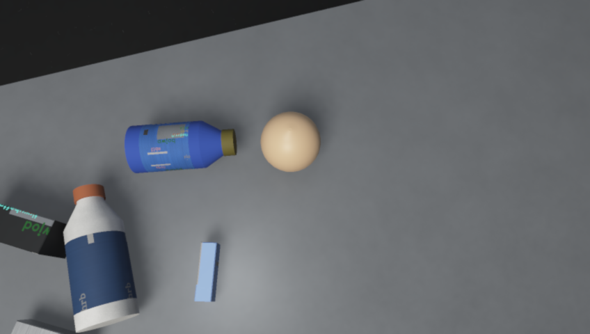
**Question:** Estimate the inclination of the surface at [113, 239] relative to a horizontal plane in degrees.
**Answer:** 56

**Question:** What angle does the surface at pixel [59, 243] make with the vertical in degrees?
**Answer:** 0

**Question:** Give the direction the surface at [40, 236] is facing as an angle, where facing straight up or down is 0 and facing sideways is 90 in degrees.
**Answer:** 1

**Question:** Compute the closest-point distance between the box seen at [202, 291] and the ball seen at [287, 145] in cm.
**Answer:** 10

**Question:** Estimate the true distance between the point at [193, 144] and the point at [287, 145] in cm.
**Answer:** 10

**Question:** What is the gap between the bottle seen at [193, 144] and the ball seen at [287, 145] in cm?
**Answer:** 3

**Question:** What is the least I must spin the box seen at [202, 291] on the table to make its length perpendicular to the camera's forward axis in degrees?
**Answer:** 88

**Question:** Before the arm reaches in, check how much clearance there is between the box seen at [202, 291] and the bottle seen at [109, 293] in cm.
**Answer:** 5

